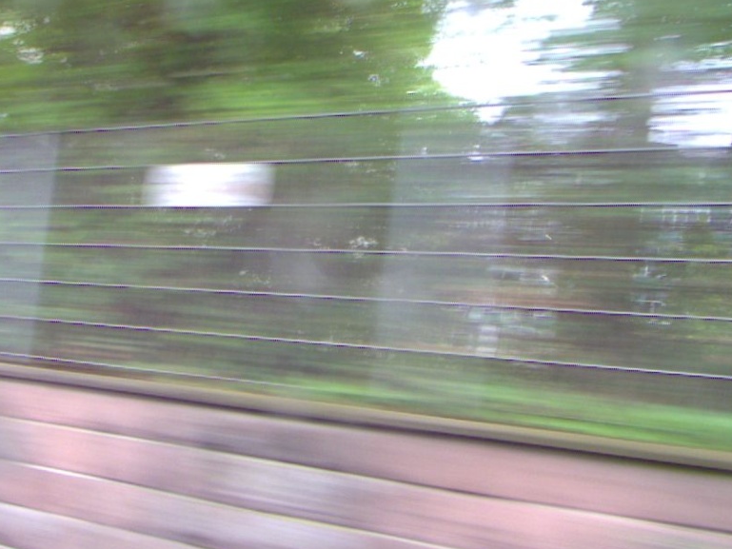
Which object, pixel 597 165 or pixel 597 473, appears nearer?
pixel 597 473

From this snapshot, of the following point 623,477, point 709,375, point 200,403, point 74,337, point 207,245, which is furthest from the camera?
point 74,337

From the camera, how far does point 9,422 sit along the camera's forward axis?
4.76 metres

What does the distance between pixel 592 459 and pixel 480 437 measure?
0.43 meters

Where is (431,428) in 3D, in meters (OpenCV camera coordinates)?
(0.26, 0.61, 3.85)

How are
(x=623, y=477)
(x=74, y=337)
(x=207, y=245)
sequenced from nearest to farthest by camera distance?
(x=623, y=477) < (x=207, y=245) < (x=74, y=337)

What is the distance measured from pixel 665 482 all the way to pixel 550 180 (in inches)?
52.2

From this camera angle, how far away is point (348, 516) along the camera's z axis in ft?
12.9

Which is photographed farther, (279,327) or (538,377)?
(279,327)

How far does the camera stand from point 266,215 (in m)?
5.07

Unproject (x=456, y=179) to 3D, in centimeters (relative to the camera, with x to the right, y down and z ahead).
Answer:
(36, -37, 405)

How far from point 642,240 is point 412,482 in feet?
4.79

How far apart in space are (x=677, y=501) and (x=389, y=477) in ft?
3.54

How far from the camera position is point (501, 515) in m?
3.68

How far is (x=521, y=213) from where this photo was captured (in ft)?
13.8

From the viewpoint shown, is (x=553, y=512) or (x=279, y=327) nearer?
(x=553, y=512)

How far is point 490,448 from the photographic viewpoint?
12.3 feet

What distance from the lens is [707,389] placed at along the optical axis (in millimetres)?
3851

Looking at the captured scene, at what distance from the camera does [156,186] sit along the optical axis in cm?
480

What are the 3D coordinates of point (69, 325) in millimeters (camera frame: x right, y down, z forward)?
(-1627, 260, 5003)

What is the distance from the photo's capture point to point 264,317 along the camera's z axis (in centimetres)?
462

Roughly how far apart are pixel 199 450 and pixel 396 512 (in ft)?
3.32

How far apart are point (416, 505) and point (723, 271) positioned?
1717mm
